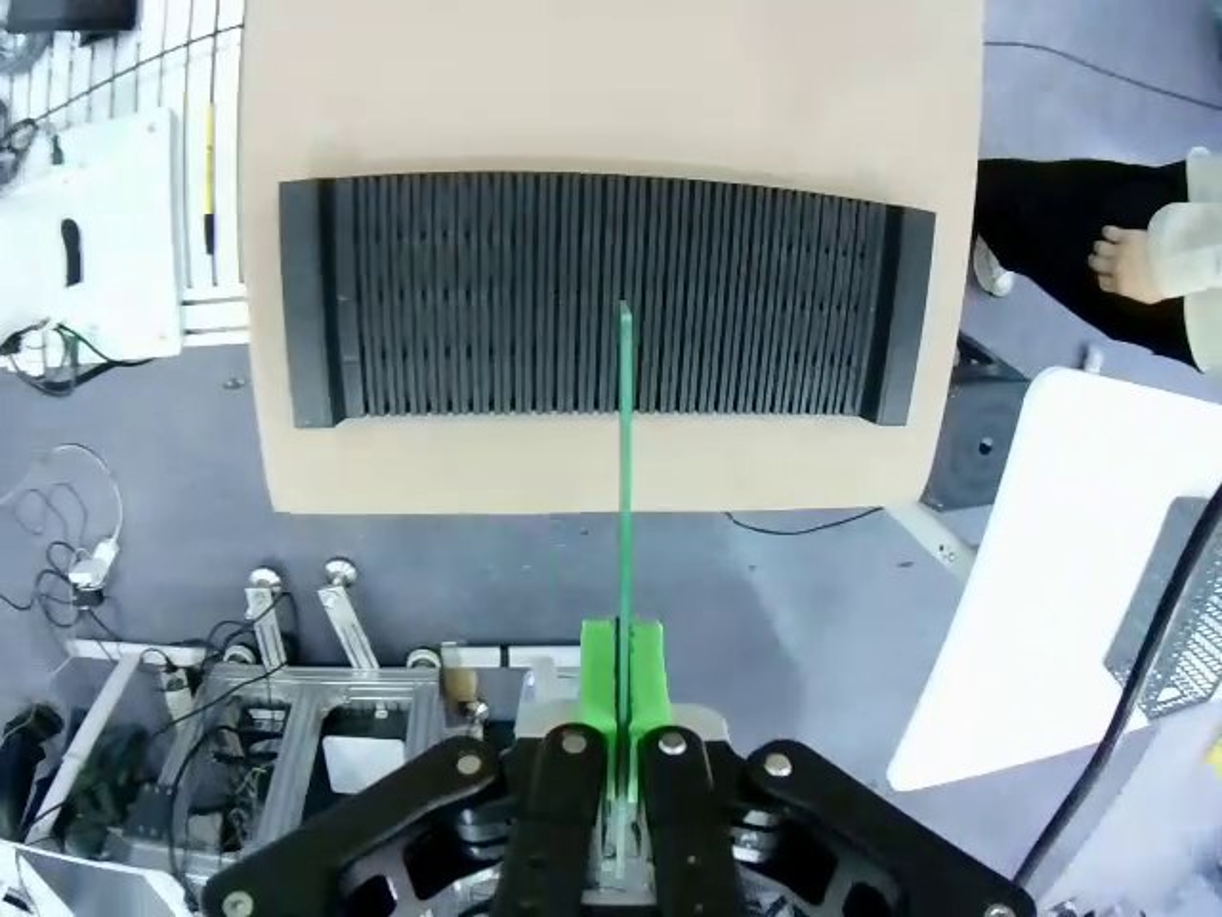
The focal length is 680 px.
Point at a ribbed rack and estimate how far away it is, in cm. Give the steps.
Location: (480, 287)
Opposite edges: (605, 174), (605, 413)
Size in pixels = 413 − 174 = 239 px
True size ≈ 17.8 cm
Distance = focal length × true size ÷ size in pixels = 680 × 17.8 ÷ 239 = 50.6 cm
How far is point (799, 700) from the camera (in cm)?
193.5
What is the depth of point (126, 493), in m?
1.373
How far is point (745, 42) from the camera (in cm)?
43.6
